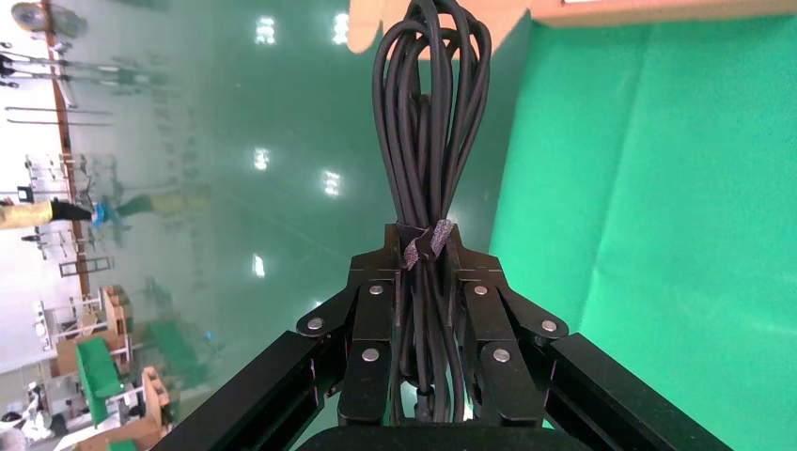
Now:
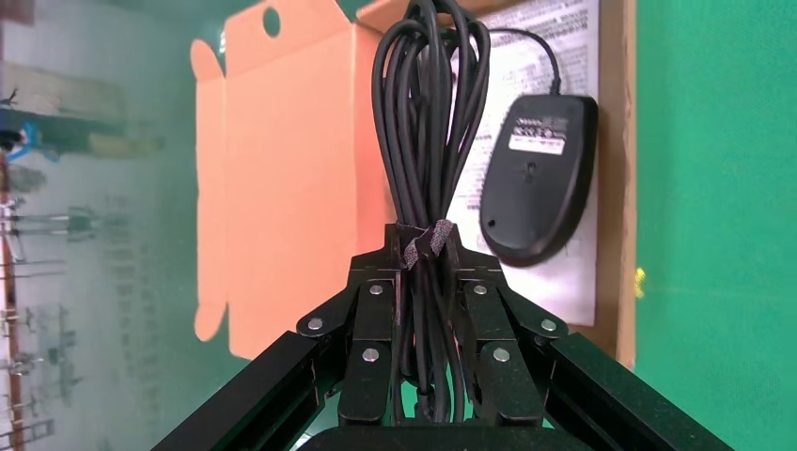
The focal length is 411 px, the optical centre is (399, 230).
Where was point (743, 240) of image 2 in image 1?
out of view
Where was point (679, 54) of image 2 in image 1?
out of view
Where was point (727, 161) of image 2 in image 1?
out of view
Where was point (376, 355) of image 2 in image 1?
on the gripper
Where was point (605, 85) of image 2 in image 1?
out of view
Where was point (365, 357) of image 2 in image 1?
on the gripper
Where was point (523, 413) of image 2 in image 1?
on the gripper
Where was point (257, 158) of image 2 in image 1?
out of view
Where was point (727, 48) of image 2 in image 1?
out of view
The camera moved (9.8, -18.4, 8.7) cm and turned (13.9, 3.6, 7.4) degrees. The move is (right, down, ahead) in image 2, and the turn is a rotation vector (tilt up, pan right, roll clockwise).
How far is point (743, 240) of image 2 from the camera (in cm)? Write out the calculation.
In image 1: out of view, so can't triangulate
Estimated depth ≈ 19.4 cm
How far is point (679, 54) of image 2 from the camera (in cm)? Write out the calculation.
In image 1: out of view, so can't triangulate
Estimated depth ≈ 20.4 cm
